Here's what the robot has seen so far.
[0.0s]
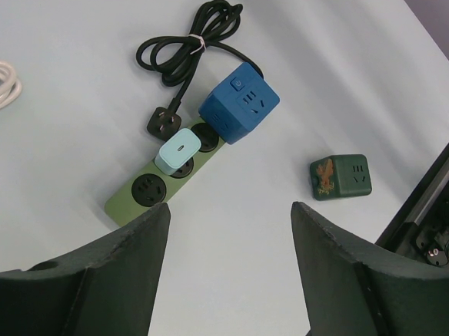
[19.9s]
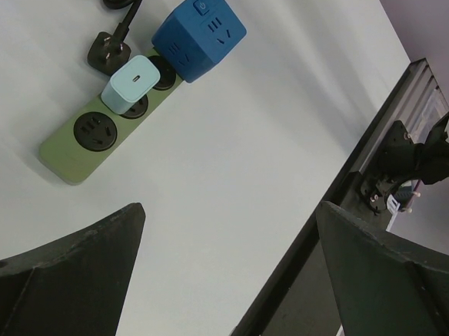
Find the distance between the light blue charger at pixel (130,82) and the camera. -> 25.6 centimetres.
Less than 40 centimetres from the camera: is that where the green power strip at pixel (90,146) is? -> Yes.
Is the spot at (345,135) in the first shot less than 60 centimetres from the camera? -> Yes.
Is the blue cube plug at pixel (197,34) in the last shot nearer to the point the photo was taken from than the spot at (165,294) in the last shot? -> Yes.
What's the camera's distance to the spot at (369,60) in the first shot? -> 51.8 centimetres.
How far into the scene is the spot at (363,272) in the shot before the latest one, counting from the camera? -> 6.8 centimetres.
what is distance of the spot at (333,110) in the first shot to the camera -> 47.1 centimetres.
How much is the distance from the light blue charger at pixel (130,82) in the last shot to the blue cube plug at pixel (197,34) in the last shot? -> 7.6 centimetres.
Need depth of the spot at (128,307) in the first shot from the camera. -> 9.3 centimetres.
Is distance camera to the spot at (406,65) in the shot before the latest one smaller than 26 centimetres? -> No.
